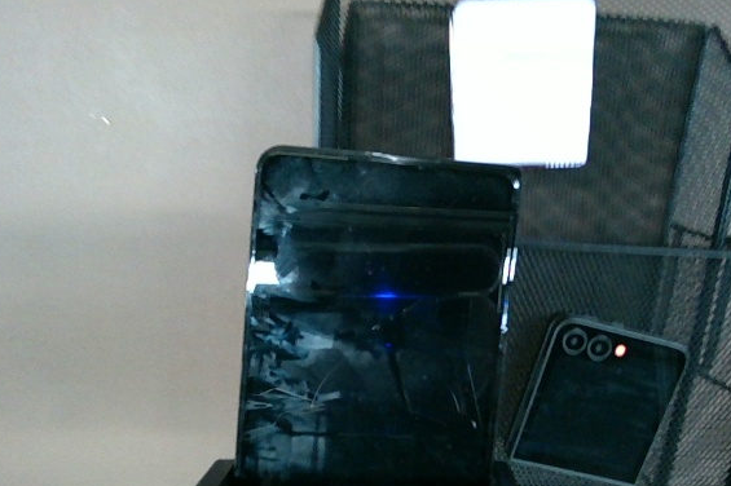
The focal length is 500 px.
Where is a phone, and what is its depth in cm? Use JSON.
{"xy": [603, 381], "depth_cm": 25.2}
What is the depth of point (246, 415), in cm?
13.7
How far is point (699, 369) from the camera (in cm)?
32.2
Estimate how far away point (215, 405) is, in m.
0.40
